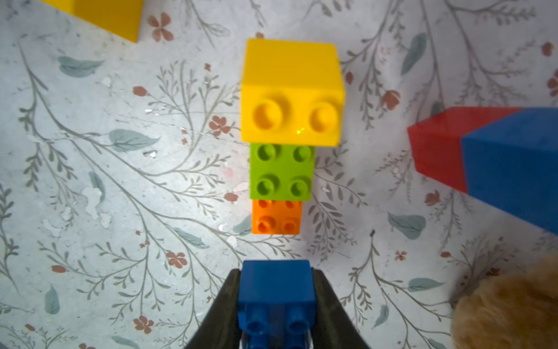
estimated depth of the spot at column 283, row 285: 80 mm
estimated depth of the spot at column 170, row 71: 116 mm
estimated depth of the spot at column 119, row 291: 160 mm
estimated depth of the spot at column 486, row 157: 85 mm
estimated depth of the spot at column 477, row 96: 126 mm
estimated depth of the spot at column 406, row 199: 145 mm
